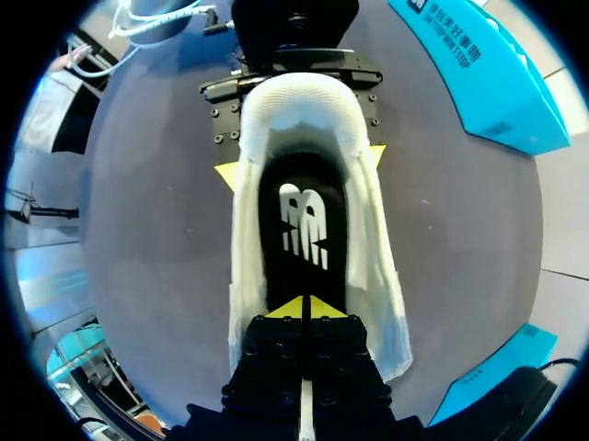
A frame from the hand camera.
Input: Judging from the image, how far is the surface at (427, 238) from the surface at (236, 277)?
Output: 180 millimetres
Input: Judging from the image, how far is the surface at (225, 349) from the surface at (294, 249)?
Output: 152 millimetres
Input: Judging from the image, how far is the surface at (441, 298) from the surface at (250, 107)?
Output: 245 millimetres
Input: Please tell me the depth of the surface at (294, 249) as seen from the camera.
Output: 132 millimetres or so.
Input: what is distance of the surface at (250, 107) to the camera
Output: Looks like 53 millimetres.
